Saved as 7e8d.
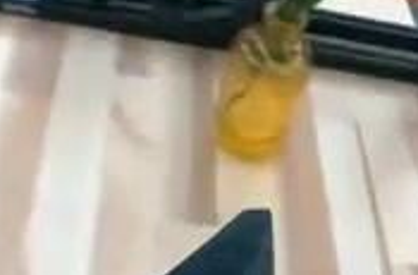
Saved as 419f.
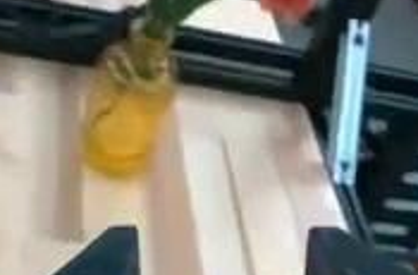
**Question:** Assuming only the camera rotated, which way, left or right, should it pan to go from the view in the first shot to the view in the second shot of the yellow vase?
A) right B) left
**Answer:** A

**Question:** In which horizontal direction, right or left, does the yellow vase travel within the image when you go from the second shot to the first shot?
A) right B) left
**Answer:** A

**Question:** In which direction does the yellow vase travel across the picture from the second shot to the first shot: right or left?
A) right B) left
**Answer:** A

